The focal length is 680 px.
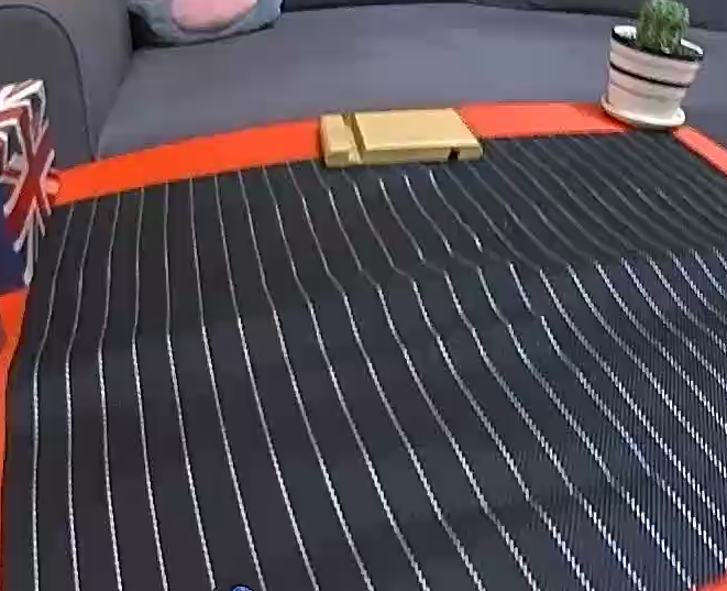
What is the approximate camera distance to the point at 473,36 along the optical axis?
40.07 inches

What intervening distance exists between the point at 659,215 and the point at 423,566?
350 mm

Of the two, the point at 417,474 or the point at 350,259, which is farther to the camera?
the point at 350,259

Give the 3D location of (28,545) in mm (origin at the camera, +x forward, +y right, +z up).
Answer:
(264, -158, -101)

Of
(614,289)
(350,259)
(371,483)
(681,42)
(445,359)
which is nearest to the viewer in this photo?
(371,483)

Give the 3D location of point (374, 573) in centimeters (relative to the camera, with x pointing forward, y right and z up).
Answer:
(24.9, 0.1, -10.7)

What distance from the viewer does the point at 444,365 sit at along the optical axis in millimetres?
345

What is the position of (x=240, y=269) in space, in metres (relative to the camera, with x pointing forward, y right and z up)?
(0.424, -0.078, 0.018)

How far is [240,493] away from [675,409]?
0.717 feet

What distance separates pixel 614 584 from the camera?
0.774ft

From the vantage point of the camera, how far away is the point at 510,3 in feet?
4.07

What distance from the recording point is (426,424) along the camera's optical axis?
1.029 feet

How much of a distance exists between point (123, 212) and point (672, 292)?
395 millimetres

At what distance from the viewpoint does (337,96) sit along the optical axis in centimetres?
77.6

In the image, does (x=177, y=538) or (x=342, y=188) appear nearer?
(x=177, y=538)

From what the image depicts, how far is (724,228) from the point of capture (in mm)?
468

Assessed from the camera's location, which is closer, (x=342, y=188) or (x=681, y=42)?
(x=342, y=188)

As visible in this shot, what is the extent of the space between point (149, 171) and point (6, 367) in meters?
0.23

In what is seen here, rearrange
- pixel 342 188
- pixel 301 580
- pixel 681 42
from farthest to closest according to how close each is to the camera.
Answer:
1. pixel 681 42
2. pixel 342 188
3. pixel 301 580

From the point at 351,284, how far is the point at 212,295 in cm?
8.4

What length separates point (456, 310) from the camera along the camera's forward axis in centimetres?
37.8

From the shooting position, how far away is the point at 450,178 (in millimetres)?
523

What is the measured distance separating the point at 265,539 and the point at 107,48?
76.6cm
